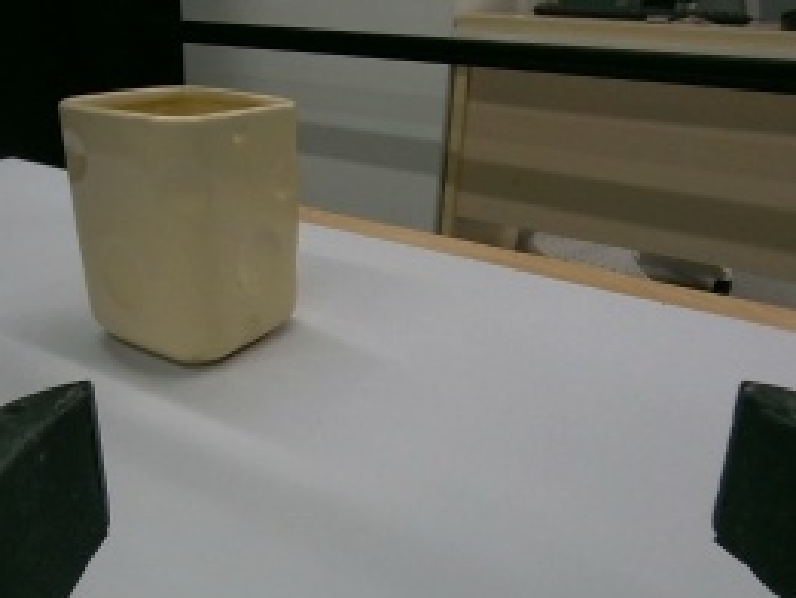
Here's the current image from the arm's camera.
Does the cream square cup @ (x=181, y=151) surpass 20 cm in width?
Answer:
No.
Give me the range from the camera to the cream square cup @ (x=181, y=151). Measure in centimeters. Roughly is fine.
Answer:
Maybe 25 cm.
